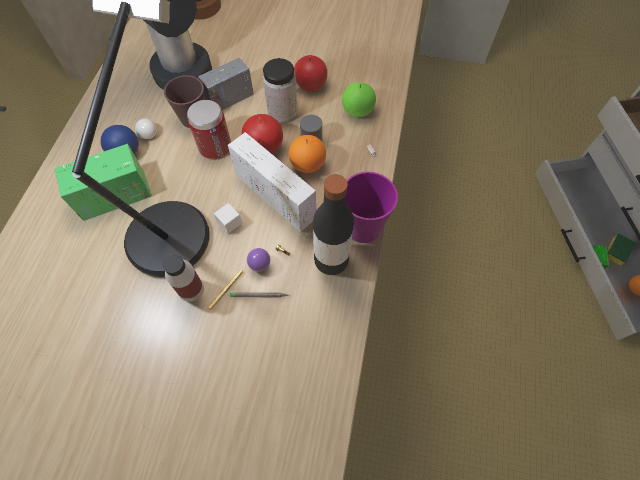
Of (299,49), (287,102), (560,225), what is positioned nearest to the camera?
(287,102)

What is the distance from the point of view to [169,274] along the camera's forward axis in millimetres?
666

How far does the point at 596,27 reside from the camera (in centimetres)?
213.1

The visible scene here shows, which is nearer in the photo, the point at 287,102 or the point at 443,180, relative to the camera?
the point at 287,102

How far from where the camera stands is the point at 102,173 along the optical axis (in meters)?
0.767

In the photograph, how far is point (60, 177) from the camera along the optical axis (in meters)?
0.763

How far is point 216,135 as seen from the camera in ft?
2.705

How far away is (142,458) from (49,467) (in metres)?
0.129

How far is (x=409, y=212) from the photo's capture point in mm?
1669

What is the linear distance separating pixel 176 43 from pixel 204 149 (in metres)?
0.223

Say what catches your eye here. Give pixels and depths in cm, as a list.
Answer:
- ball (258,259): 74.3 cm
- bottle (183,278): 68.0 cm

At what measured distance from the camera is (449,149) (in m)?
1.802

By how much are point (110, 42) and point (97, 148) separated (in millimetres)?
407

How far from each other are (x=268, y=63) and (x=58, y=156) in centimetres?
44.9

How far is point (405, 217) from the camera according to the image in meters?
1.659

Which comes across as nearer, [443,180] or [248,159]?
[248,159]

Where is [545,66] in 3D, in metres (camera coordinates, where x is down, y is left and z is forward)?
(-0.772, -1.003, 2.013)

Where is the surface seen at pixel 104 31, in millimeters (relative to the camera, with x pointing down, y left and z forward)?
(-940, 972, 2041)
